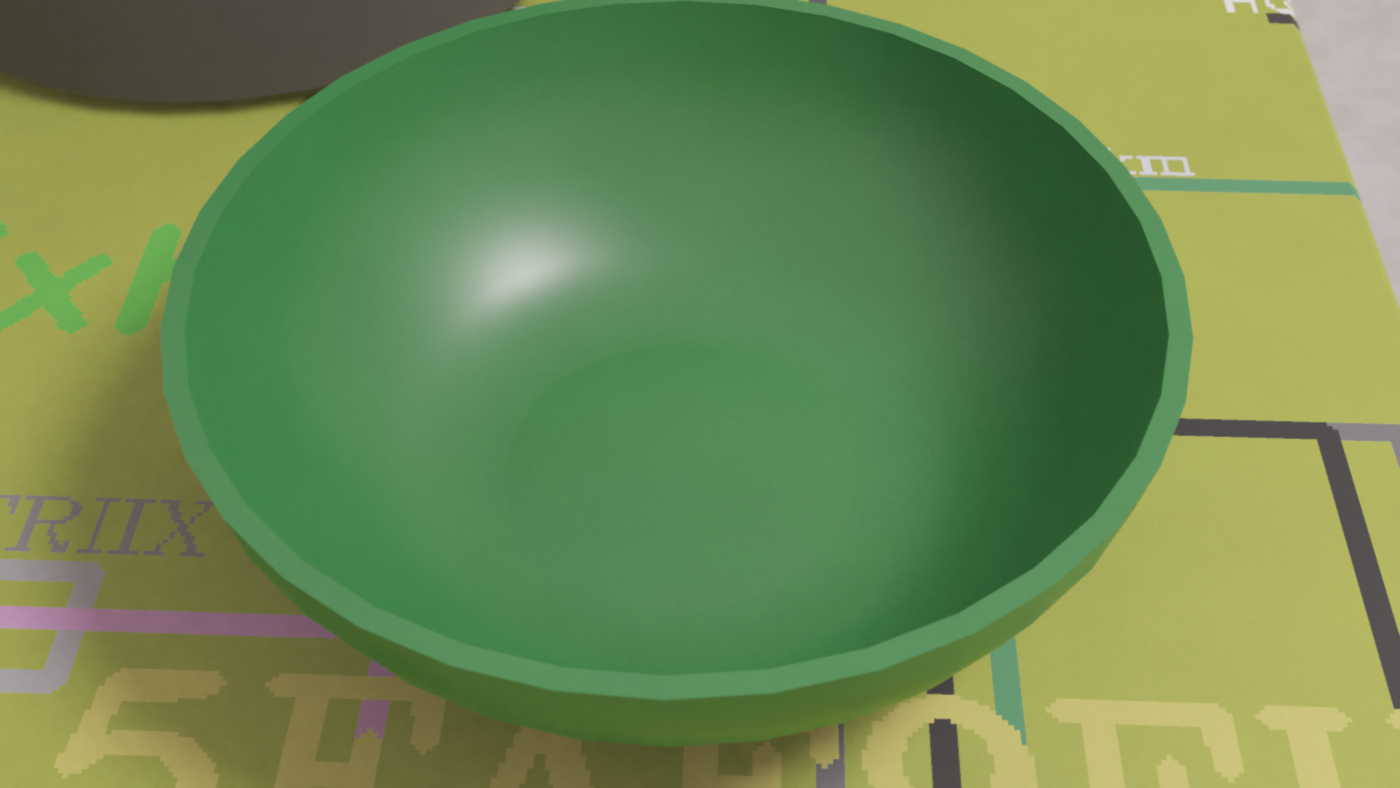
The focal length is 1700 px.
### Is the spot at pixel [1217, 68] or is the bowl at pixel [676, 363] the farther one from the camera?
the spot at pixel [1217, 68]

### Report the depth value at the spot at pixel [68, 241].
29 cm

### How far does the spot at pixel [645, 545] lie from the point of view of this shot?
24 cm

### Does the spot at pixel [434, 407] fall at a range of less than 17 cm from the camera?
no

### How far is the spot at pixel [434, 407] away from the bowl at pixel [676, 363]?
4 cm

